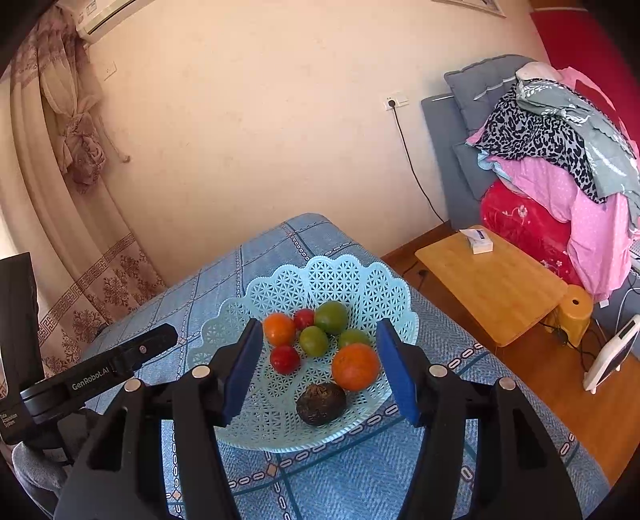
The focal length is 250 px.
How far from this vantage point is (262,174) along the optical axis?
1.086 metres

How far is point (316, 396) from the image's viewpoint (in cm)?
16.0

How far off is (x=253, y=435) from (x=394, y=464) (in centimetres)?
10.2

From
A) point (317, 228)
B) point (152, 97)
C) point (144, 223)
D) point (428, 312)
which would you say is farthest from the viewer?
point (144, 223)

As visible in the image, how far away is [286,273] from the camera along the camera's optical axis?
294 millimetres

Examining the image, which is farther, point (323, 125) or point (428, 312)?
point (323, 125)

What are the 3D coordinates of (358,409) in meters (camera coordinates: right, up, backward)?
(0.029, -0.104, -0.150)

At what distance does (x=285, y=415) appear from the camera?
0.182 m

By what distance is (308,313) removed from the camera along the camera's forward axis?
25.9cm

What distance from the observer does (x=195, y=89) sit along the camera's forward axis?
82.7cm

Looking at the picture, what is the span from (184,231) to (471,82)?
1.712 meters

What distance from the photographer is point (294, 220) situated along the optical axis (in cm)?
56.3

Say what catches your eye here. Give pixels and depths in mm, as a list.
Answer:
- small white box (478, 239): 840 mm
- basket (320, 276): 284 mm

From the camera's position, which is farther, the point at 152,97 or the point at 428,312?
the point at 152,97

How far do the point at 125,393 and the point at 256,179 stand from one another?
114.4 centimetres

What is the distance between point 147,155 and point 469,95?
165.5 cm

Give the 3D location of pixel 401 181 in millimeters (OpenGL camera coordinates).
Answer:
(473, 455, -1272)

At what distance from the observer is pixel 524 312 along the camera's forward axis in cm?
55.3
